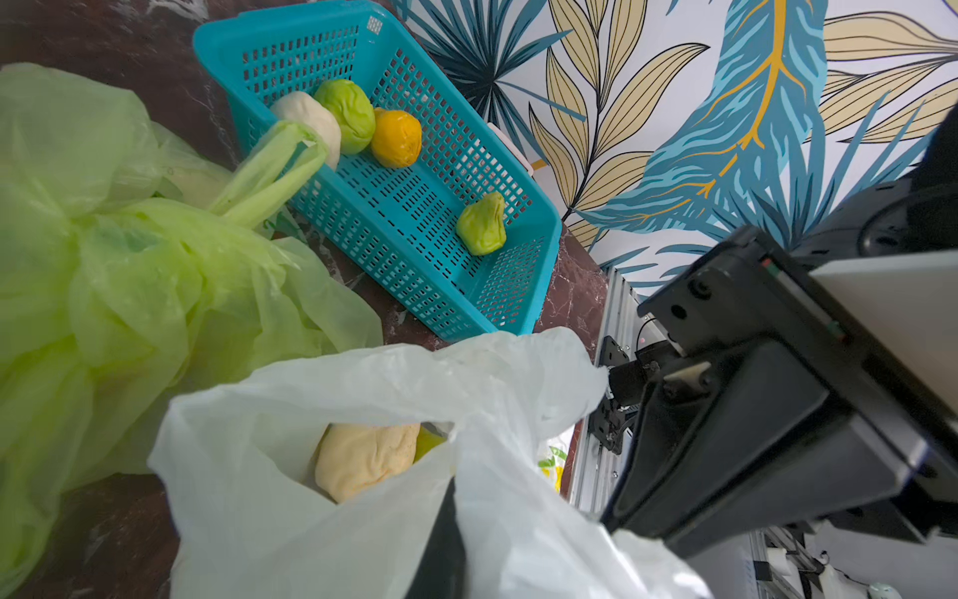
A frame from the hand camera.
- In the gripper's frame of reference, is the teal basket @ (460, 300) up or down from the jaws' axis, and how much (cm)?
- down: 4.9 cm
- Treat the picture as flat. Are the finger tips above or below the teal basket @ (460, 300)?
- below
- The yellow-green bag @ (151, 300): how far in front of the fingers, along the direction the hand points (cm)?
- ~7.0 cm
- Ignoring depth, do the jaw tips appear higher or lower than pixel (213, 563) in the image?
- higher
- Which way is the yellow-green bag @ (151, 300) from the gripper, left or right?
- left
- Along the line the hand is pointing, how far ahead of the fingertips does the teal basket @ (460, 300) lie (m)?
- ~0.204 m
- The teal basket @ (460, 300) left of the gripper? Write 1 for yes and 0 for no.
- 1
